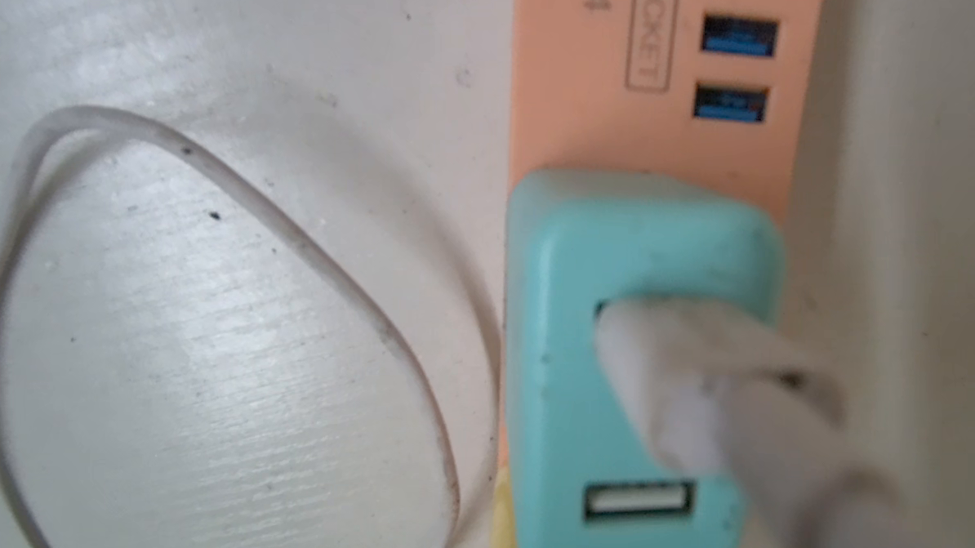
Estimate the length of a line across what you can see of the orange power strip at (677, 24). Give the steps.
Physical span ≈ 5.0 cm
Edge pixels: (514, 5), (815, 40)
Span in pixels = √((815 − 514)² + (40 − 5)²) = 303 px
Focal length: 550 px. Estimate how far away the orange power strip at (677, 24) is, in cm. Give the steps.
Depth = focal length × physical span / span in pixels = 550 × 5.0 / 303 = 9.1 cm
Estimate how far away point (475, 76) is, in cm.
11.3
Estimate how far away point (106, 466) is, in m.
0.13
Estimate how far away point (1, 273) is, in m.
0.12
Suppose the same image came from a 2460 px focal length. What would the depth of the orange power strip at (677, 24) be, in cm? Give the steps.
Depth = focal length × physical span / span in pixels = 2460 × 5.0 / 303 = 40.6 cm
